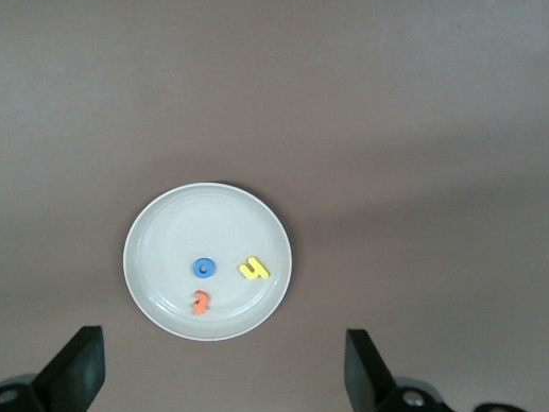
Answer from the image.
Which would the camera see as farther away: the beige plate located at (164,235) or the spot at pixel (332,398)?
the spot at pixel (332,398)

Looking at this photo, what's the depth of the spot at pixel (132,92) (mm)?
455 mm

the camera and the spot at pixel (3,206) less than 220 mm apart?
no

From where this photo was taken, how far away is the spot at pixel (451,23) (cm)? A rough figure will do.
46 cm

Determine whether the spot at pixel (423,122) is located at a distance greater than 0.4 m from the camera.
yes

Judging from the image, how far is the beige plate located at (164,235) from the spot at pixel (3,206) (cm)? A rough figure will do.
20 cm

